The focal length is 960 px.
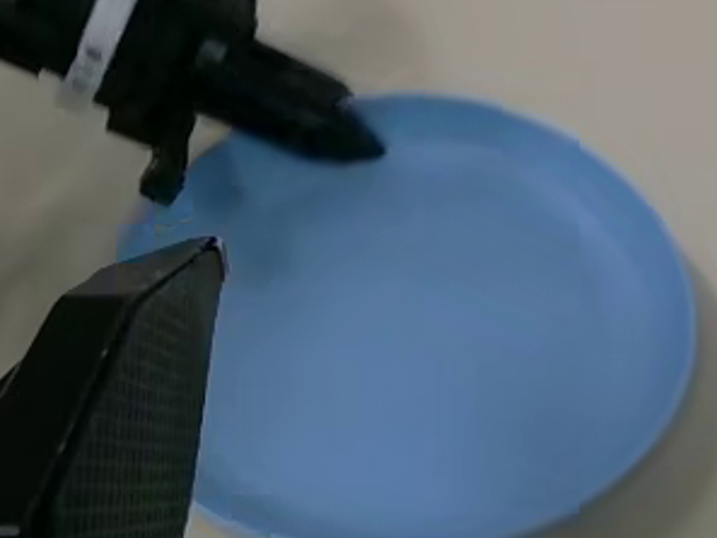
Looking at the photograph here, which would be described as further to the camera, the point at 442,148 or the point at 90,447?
the point at 442,148

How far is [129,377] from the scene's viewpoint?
7.7cm

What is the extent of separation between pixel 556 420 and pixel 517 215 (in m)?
0.090

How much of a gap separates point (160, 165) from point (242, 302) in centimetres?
5.6

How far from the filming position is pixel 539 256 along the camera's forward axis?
13.29 inches

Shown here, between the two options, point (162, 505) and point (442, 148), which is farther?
point (442, 148)

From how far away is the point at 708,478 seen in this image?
274mm

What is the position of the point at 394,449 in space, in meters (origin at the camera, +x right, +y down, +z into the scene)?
(0.011, 0.054, 0.291)

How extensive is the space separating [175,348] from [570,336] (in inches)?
9.44

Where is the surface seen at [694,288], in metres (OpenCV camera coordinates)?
(0.116, 0.007, 0.324)

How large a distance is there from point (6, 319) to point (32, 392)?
27.8cm

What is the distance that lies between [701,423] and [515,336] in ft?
0.209

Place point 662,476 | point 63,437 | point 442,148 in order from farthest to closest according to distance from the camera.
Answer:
point 442,148 → point 662,476 → point 63,437

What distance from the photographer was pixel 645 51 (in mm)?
426

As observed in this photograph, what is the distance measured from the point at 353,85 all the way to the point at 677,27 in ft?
0.527

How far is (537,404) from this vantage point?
296mm

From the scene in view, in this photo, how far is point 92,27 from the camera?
0.307m

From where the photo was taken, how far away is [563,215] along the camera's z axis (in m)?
0.350

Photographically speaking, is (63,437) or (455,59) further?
(455,59)

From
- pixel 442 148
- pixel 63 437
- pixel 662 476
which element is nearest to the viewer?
pixel 63 437

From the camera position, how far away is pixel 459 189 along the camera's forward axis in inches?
14.37

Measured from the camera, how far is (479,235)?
34.7 centimetres

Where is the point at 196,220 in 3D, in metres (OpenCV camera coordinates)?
(-0.059, -0.018, 0.356)
